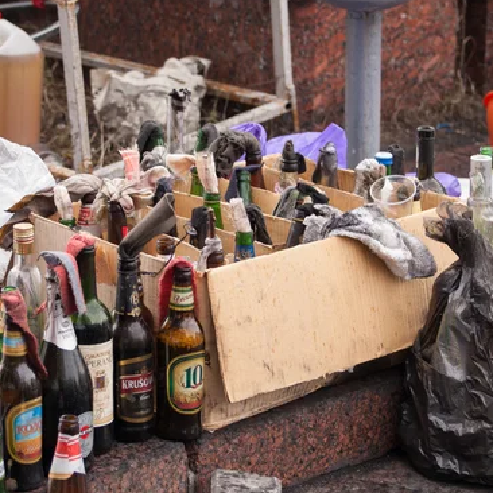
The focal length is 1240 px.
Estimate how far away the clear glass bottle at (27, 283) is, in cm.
305.5
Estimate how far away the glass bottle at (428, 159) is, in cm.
374.2
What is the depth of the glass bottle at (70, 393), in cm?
276.4
